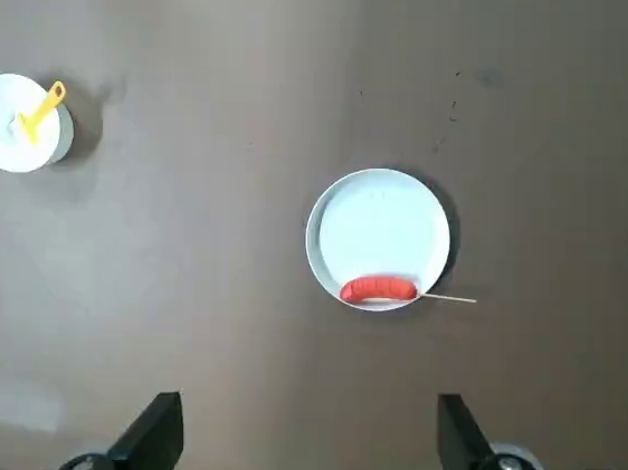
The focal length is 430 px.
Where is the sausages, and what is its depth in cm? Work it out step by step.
Position in the image: (380, 288)
Endpoints: (341, 289), (416, 287)
Size in the image = √((416 − 341)² + (289 − 287)²) = 75 px
Physical size ≈ 9.5 cm
Distance from the camera = focal length × physical size / size in the image = 430 × 9.5 / 75 = 54.5 cm
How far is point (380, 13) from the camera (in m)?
0.53
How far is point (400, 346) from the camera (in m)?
0.59
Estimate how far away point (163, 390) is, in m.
0.62
